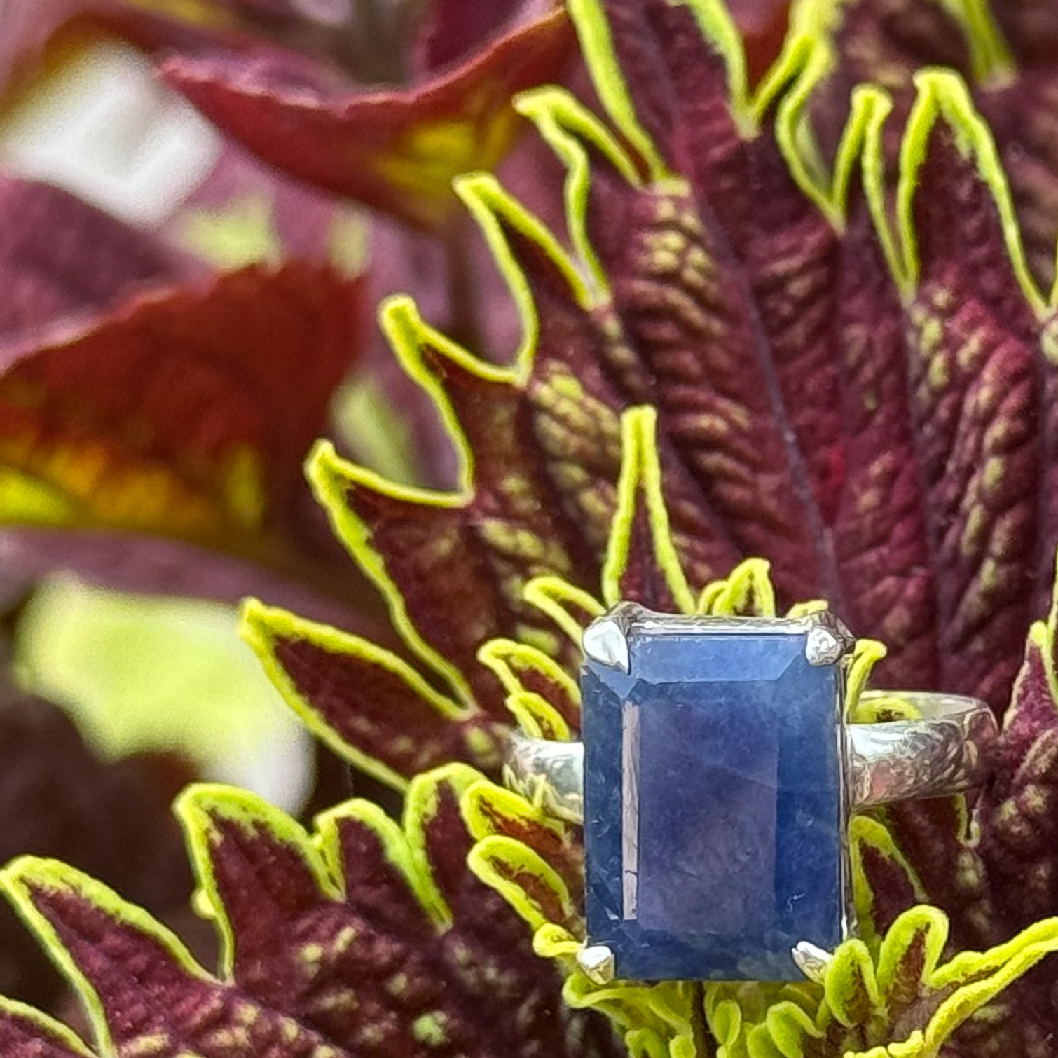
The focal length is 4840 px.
- Jaw opening for the ring at pixel (x=733, y=789)?
- roughly 0.7 in
- depth of the ring at pixel (x=733, y=789)
- Maybe 8.0 in.
